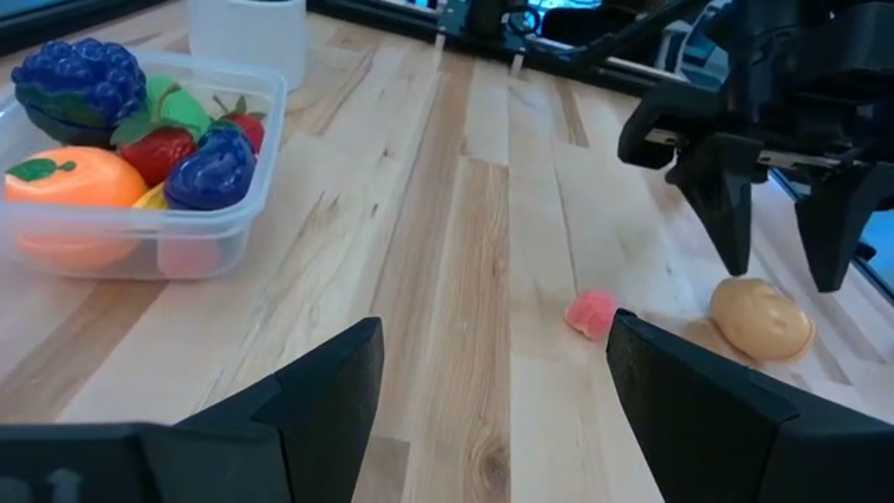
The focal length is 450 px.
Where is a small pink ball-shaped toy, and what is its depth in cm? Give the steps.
Location: (588, 315)
Edges: (580, 331), (607, 294)
Span in pixels = √((607 - 580)² + (331 - 294)²) = 46 px
True span ≈ 2.6 cm
Distance from the camera = focal length × true span / span in pixels = 450 × 2.6 / 46 = 25.4 cm
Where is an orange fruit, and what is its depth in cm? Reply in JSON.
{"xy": [73, 175], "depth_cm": 19.3}
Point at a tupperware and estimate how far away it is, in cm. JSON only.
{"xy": [154, 243], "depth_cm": 19.8}
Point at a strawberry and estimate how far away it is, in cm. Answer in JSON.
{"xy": [154, 140], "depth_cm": 21.6}
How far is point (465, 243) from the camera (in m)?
0.301
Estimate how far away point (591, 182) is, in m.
0.409
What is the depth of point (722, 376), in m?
0.072
